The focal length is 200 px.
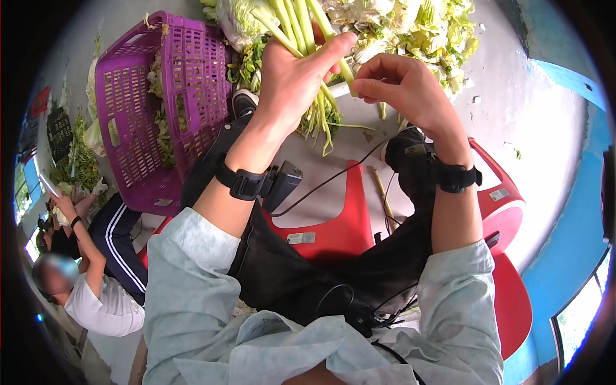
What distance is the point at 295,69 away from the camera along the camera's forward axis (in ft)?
0.534

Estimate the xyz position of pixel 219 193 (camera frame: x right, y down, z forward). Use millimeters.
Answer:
(-112, -3, 211)

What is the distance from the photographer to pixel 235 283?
0.264m

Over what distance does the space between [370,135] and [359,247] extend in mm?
462

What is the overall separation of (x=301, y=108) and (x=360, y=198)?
1.605ft

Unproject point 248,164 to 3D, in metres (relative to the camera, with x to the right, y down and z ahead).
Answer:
(-0.073, -0.035, 0.205)

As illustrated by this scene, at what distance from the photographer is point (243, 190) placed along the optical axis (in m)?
0.217

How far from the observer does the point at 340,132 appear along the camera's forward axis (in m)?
0.729

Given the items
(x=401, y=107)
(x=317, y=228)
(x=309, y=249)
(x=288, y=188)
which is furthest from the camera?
(x=317, y=228)

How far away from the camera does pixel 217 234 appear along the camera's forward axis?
0.733ft

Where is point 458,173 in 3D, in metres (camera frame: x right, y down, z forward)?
(0.171, -0.027, 0.192)

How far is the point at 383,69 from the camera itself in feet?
0.681

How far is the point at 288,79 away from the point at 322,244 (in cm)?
39.0

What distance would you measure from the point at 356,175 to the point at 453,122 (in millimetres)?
562

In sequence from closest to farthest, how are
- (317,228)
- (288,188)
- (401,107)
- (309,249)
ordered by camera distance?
(401,107), (288,188), (309,249), (317,228)

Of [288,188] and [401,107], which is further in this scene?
[288,188]

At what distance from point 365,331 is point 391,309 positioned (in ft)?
0.274

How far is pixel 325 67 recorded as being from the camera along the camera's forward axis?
0.167 m

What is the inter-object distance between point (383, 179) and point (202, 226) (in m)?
0.759

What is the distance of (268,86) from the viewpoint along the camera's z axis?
171mm

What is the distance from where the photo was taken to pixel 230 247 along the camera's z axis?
24.6 cm

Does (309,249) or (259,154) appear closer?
(259,154)

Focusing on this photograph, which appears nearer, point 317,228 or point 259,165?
point 259,165
